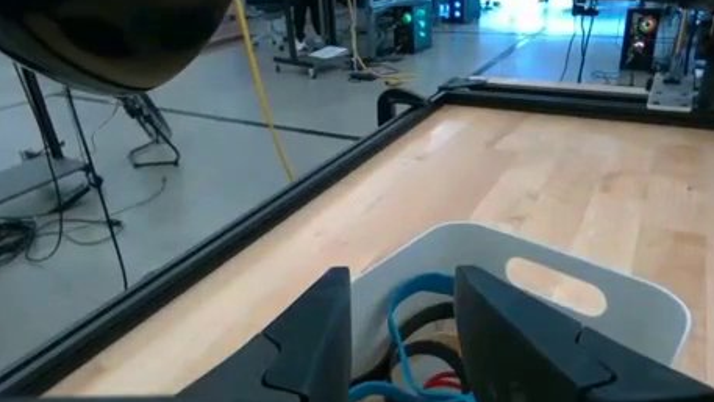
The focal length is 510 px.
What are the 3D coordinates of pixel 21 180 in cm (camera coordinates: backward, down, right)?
(-258.2, -10.6, -174.3)

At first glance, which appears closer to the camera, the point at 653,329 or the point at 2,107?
the point at 653,329

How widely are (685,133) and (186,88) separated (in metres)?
4.454

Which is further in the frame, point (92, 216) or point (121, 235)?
point (92, 216)

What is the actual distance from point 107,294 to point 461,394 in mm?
1894

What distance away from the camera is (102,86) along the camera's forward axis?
186mm

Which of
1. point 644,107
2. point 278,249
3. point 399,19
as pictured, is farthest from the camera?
point 399,19

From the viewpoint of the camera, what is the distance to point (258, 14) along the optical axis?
5.449 metres

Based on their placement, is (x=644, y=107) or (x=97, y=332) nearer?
(x=97, y=332)

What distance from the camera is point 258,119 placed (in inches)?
141.22

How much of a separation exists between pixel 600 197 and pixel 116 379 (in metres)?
0.440

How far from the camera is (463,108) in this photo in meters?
0.766

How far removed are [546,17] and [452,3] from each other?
3.209 ft

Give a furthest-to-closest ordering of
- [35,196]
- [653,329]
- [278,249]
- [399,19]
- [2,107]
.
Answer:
[399,19]
[2,107]
[35,196]
[278,249]
[653,329]

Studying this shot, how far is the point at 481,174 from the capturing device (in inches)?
21.90

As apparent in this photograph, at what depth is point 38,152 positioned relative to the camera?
2972 mm

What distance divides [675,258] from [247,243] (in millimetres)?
351

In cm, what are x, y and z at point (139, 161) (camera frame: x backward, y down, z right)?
(-302.3, -23.6, -131.0)

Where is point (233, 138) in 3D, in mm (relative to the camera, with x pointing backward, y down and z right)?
(-3257, -405, -800)

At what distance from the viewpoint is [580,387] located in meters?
0.059

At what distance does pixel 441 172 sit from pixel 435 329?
283 millimetres

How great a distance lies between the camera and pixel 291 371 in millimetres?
63

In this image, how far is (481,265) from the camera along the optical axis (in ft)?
1.005
